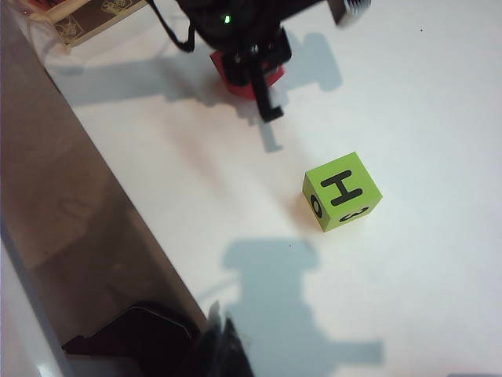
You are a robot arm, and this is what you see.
In the pointing direction, the distance still to close between the jaws and the green block is 0.211 m.
Relative to the gripper, the green block is on the right.
